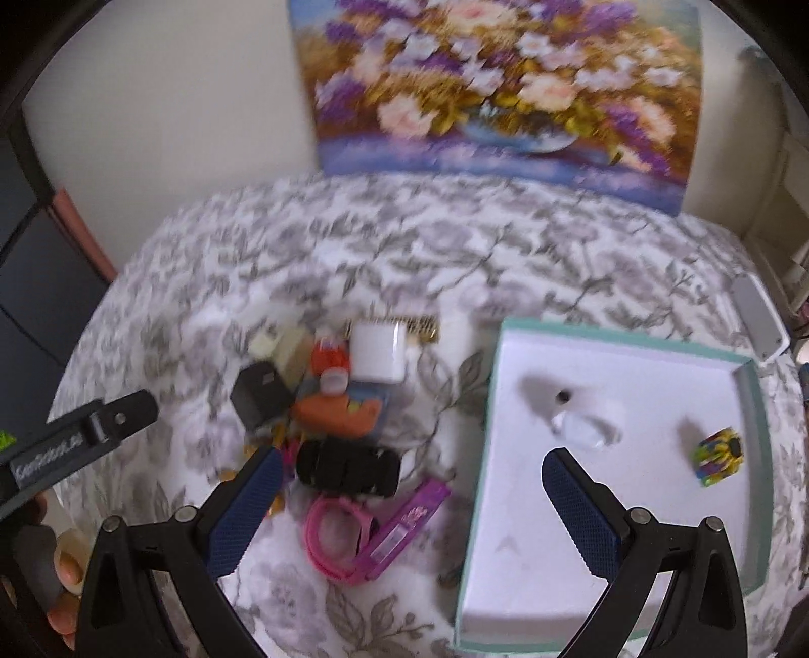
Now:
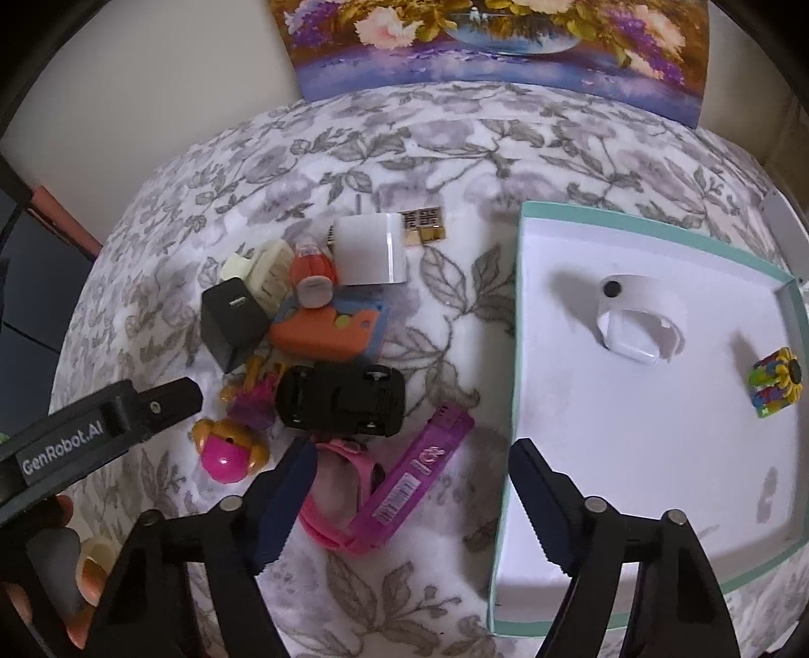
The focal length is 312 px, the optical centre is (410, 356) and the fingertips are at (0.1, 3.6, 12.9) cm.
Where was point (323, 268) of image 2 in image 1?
[340, 361]
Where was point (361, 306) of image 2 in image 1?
[369, 397]
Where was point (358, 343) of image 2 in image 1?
[365, 426]
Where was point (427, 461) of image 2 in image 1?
[414, 517]
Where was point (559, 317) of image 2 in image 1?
[524, 413]
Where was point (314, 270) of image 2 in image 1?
[333, 363]
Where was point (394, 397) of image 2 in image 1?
[390, 469]
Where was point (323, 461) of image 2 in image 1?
[329, 513]
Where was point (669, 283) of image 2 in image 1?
[623, 380]
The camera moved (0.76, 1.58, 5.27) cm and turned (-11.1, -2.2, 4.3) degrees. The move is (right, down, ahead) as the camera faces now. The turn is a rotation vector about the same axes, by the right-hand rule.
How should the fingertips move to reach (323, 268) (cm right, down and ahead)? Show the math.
In image 1: (340, 361)
Lens distortion: too large to triangulate
Depth by eye ≈ 17.2 cm
Right of the camera ≈ -5.0 cm
Down from the camera ≈ -5.2 cm
Offset = (right, down, depth) - fingertips = (-5.0, -5.2, 17.2) - (0.1, 3.6, 12.9) = (-5.1, -8.8, 4.3) cm
Between the fingers? no
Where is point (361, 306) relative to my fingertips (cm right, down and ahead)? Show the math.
In image 1: (369, 397)
Lens distortion: small
Corrected for the turn = (369, 397) rotated by (11.1, 2.2, -4.3) degrees = (382, 339)
Parallax in y = 339 - 306 = 33 px
Pixels from centre = 339 - 356 = -17 px
Depth = (focal length * move down - pixels from centre * move ahead) / parallax = (312 * 1.58 - (-17) * 5.27) / 33 = (492.96 - (-89.59)) / 33 = 582.55 / 33 = 17.7 cm
Right of the camera = (x - centre x) * depth / focal length = (361 - 410) * 17.7 / 312 = -2.8 cm
Down from the camera = (y - centre y) * depth / focal length = (306 - 356) * 17.7 / 312 = -2.8 cm
Offset = (right, down, depth) - fingertips = (-2.8, -2.8, 17.7) - (0.1, 3.6, 12.9) = (-2.9, -6.4, 4.8) cm
Between the fingers? no
